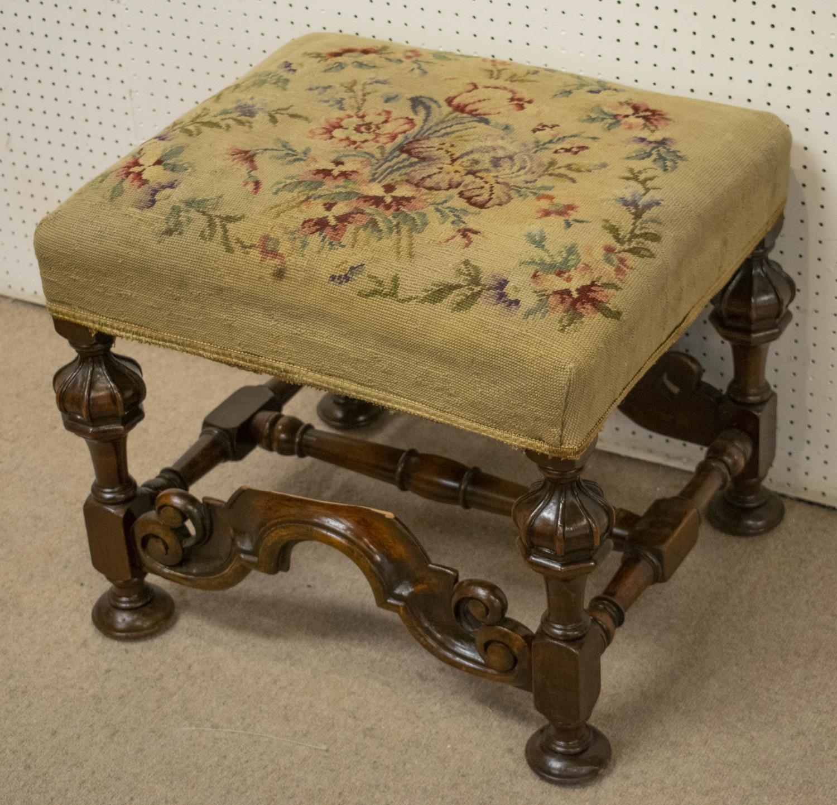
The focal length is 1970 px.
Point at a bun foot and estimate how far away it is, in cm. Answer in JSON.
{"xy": [567, 756], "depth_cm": 174.0}
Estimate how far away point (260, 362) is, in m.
1.657
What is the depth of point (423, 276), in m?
1.570
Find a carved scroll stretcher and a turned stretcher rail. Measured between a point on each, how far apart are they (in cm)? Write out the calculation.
Carved scroll stretcher: pixel (361, 540), depth ≈ 174.6 cm
Turned stretcher rail: pixel (343, 451), depth ≈ 199.3 cm
Gap across the image ≈ 7.7 cm
Depth gap = 199.3 - 174.6 = 24.7 cm
Straight-line distance = √(gap across the image² + depth gap²) = √(7.7² + 24.7²) = 25.9 cm
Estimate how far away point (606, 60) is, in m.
1.943
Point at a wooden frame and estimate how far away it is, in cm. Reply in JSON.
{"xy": [396, 554], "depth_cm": 174.4}
